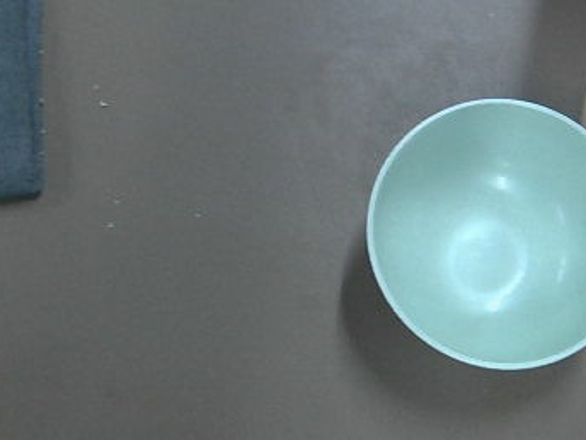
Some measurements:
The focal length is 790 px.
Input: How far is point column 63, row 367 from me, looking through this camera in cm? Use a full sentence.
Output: In this image, the depth of point column 63, row 367 is roughly 41.6 cm.
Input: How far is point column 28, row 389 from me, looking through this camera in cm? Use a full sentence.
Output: In this image, the depth of point column 28, row 389 is roughly 41.4 cm.
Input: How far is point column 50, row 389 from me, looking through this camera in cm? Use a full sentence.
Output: In this image, the depth of point column 50, row 389 is roughly 41.4 cm.
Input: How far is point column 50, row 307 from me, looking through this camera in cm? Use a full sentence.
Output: In this image, the depth of point column 50, row 307 is roughly 42.4 cm.
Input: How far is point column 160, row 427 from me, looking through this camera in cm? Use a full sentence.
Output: In this image, the depth of point column 160, row 427 is roughly 40.8 cm.
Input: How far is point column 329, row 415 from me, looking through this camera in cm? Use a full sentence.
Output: In this image, the depth of point column 329, row 415 is roughly 40.7 cm.
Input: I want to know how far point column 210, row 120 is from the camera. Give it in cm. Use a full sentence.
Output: Point column 210, row 120 has a depth from the camera of 44.6 cm.
